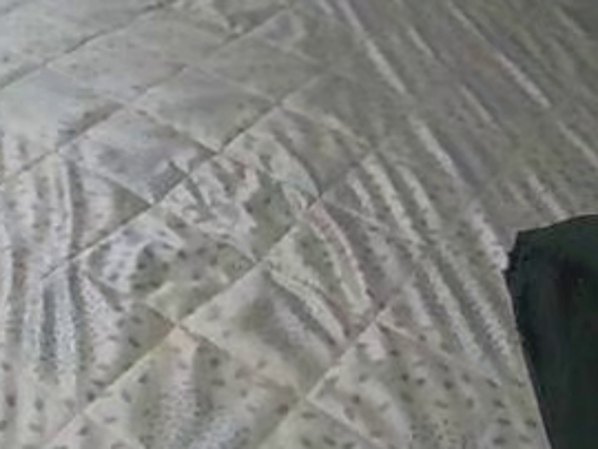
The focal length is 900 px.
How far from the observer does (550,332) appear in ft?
0.333

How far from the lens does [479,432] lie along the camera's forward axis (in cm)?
57.7

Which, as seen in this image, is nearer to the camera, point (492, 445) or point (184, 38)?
point (492, 445)

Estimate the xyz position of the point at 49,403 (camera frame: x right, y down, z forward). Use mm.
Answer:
(-147, 107, 518)

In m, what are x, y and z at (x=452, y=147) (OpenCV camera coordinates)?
(0.132, -0.068, 0.818)

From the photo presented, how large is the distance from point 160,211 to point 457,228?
0.233 metres

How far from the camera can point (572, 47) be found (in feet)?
3.359

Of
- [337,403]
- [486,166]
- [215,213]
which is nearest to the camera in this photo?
[337,403]

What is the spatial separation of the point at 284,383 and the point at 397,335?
0.096 m

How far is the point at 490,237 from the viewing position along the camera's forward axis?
28.68 inches

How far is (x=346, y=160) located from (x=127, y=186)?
0.193 metres

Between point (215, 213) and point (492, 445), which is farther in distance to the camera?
point (215, 213)

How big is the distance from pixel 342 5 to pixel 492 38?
0.535 feet

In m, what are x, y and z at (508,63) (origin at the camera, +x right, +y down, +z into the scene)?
(0.210, -0.166, 0.961)

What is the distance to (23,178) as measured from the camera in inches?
26.16

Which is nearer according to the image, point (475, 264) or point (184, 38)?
point (475, 264)

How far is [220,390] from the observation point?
0.556m

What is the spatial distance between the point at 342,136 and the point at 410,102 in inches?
4.03

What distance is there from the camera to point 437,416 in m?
0.580

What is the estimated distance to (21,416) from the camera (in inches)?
19.95

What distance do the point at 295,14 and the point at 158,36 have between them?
0.544 ft

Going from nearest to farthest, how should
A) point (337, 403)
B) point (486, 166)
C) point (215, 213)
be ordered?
1. point (337, 403)
2. point (215, 213)
3. point (486, 166)

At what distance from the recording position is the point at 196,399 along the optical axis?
547mm
